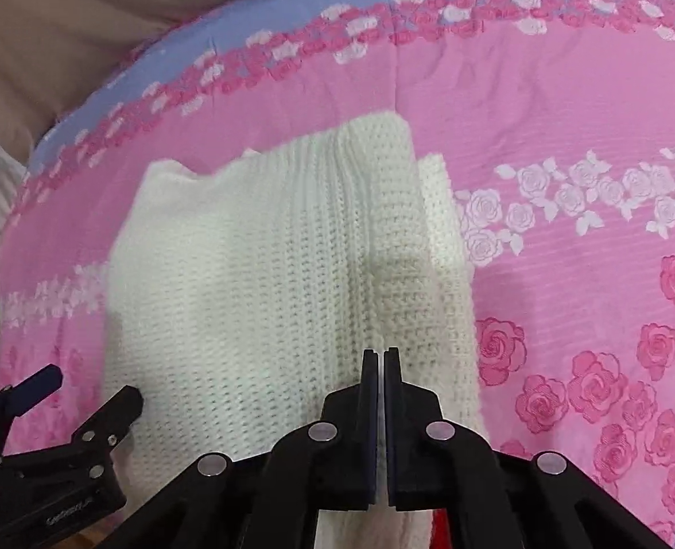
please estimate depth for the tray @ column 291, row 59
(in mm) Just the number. not found
Estimate the distance from the camera to the spot at column 667, row 255. (in mm) Just the number. 159
Kindly provide the distance between the spot at column 549, row 212 and the knit @ column 265, row 302. (in mm) Just the number. 180
